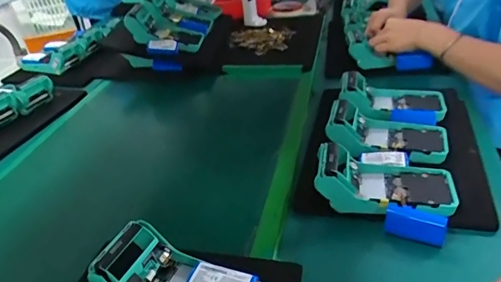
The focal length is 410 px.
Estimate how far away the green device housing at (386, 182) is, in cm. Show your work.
Endpoints: (317, 173), (457, 207)
Actual span ≈ 18.6 cm
Apparent span = √((457 - 317)² + (207 - 173)²) = 144 px
Depth = focal length · actual span / apparent span = 410 · 18.6 / 144 = 53.0 cm
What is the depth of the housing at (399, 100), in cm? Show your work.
Endpoints: (340, 89), (445, 115)
Actual span ≈ 17.9 cm
Apparent span = √((445 - 340)² + (115 - 89)²) = 108 px
Depth = focal length · actual span / apparent span = 410 · 17.9 / 108 = 68.0 cm
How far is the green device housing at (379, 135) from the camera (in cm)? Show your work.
Endpoints: (327, 121), (447, 155)
Actual span ≈ 18.6 cm
Apparent span = √((447 - 327)² + (155 - 121)²) = 125 px
Depth = focal length · actual span / apparent span = 410 · 18.6 / 125 = 61.0 cm
